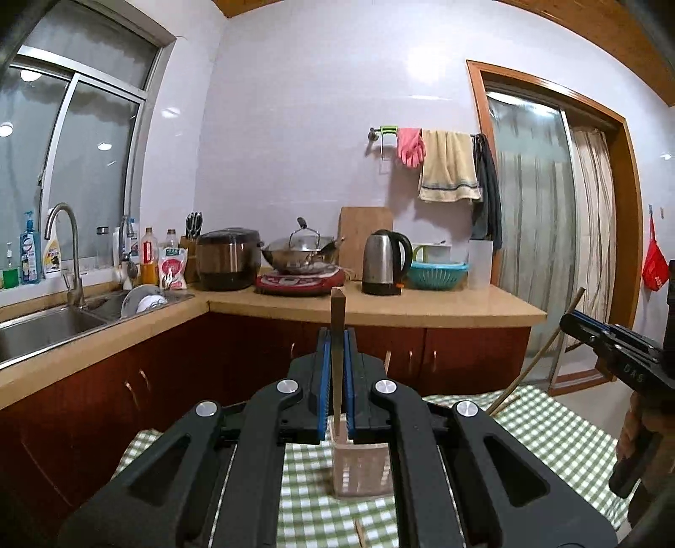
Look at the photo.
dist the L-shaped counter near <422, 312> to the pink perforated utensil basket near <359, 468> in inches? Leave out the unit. 20.2
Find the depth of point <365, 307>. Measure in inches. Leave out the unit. 30.9
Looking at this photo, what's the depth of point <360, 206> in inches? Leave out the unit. 48.9
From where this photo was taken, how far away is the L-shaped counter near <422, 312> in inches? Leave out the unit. 28.3
